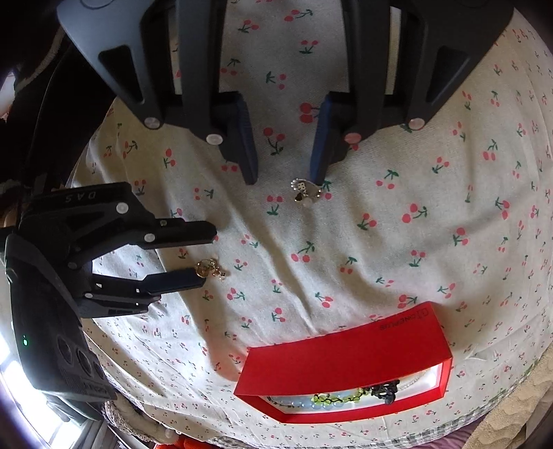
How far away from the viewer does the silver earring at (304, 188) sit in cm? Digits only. 12.1
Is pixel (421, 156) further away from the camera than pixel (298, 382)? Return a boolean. false
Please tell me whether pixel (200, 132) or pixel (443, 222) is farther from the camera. pixel (443, 222)
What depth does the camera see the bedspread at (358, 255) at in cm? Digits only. 13.1
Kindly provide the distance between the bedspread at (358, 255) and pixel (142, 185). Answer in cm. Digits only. 16.0
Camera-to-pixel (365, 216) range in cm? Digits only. 12.1
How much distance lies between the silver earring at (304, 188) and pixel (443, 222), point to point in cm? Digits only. 9.2
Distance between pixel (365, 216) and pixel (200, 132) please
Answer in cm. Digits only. 9.9
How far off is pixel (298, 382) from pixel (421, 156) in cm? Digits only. 17.4
